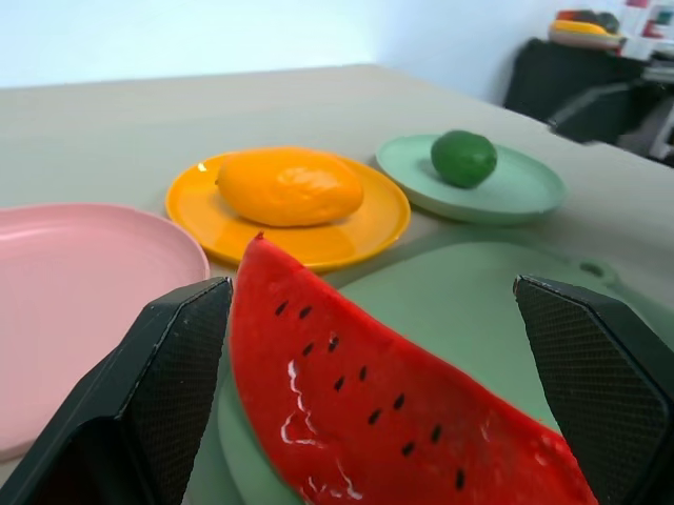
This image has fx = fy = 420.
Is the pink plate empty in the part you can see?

Yes, the visible part of the pink plate is empty.

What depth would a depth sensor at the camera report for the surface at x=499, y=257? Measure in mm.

323 mm

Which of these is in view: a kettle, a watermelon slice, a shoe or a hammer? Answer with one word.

Watermelon

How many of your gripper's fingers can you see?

I can see two of my gripper's fingers.

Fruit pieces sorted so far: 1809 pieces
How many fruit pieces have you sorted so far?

I have sorted 1809 pieces so far.

